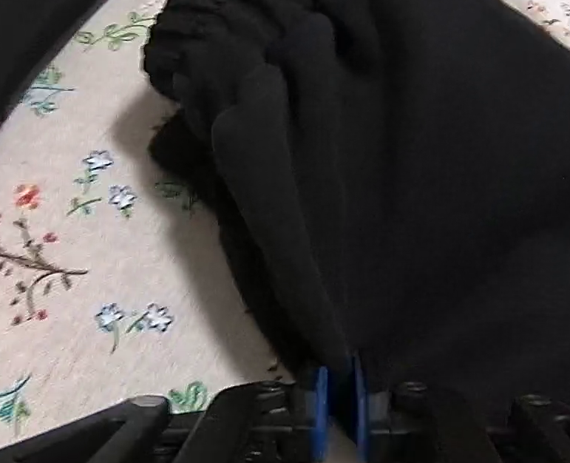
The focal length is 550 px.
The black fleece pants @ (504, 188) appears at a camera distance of 16.5 cm.
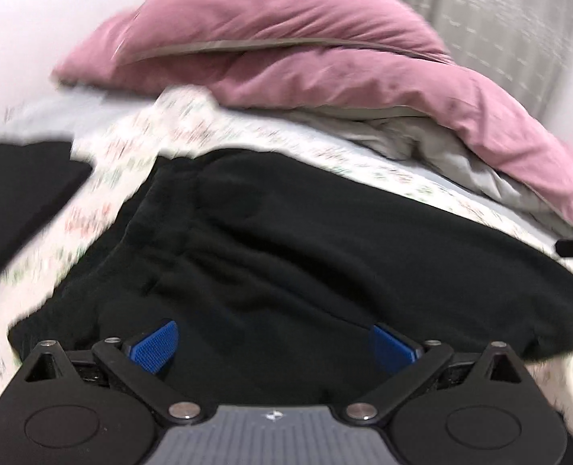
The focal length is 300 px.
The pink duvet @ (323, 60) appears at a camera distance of 47.7 cm.
